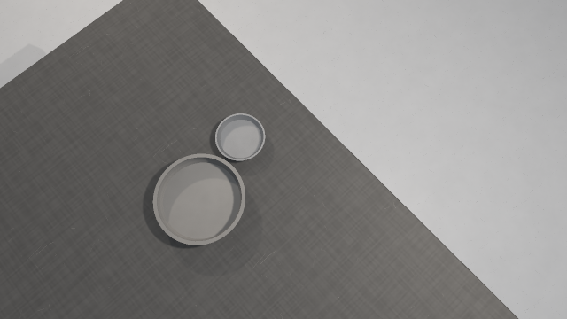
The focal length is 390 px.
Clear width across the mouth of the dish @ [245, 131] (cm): 6.5
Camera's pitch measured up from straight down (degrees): 15
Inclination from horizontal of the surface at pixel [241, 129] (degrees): 0
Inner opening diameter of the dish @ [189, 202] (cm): 11.1
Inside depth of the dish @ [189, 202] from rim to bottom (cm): 1.5
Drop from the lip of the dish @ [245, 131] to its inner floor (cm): 0.8
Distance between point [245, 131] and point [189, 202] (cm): 12.5
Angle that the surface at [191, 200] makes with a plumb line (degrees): 90
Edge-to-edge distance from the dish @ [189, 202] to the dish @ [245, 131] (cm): 0.7
